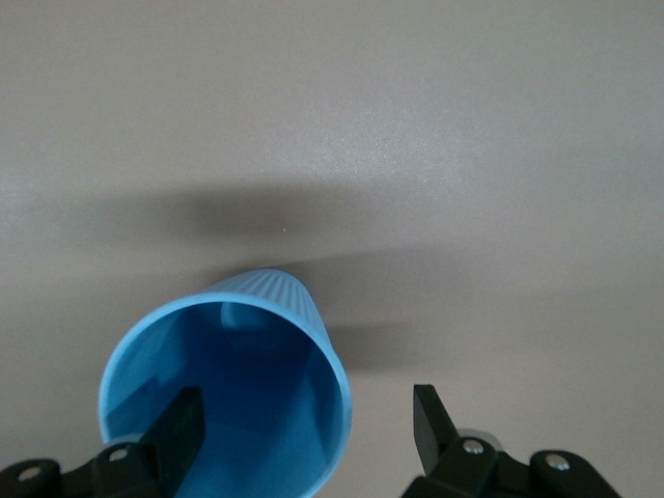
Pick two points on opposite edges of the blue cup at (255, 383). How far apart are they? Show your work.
Real size ≈ 7.9 cm
Edges: (101, 383), (348, 383)
Size in pixels = 348 − 101 = 247 px
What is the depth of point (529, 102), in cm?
22.3
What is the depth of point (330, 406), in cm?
15.9
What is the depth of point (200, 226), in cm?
22.8
